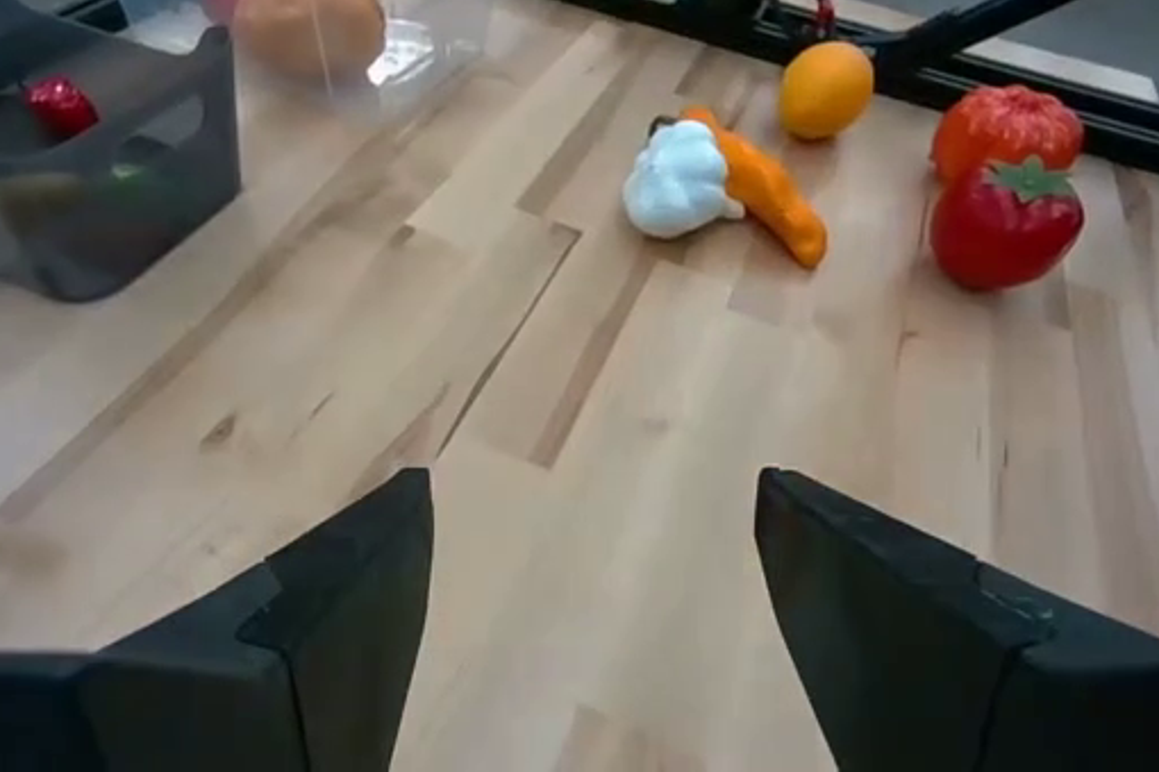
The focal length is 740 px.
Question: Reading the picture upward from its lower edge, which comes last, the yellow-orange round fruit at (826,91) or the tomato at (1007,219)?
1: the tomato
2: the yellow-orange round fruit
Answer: 2

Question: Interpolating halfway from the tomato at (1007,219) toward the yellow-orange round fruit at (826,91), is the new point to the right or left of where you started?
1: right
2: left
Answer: 2

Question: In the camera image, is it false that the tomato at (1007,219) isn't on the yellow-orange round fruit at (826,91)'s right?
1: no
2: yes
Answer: 2

